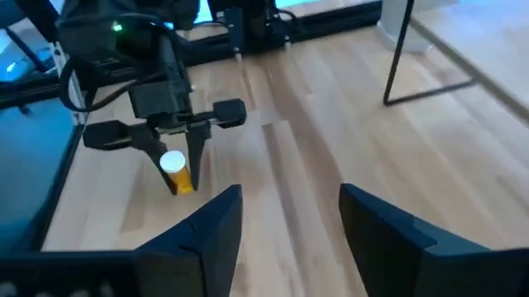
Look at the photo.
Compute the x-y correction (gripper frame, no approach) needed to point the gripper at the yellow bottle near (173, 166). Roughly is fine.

Move the gripper 0.12 metres to the left and 0.07 metres down.

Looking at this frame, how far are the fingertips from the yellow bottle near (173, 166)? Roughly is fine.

0.22 metres in a straight line.

